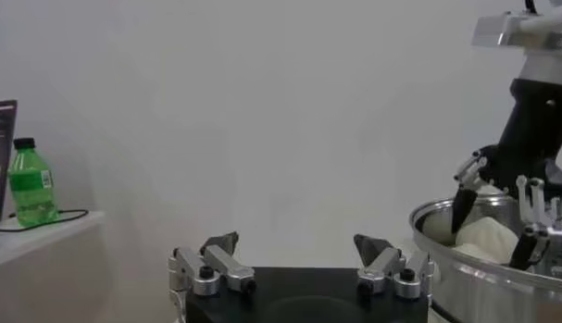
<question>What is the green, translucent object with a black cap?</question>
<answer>A plastic bottle</answer>
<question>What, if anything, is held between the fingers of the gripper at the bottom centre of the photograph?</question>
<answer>Nothing</answer>
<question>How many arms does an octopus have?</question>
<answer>Eight</answer>
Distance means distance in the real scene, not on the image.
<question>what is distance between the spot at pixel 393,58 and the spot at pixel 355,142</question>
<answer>About 18.1 centimeters.</answer>
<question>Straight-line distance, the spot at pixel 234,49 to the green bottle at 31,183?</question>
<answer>About 47.6 centimeters.</answer>
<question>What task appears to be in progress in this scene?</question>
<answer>A robotic gripper is reaching into a metal pot that contains pale, rounded items.</answer>
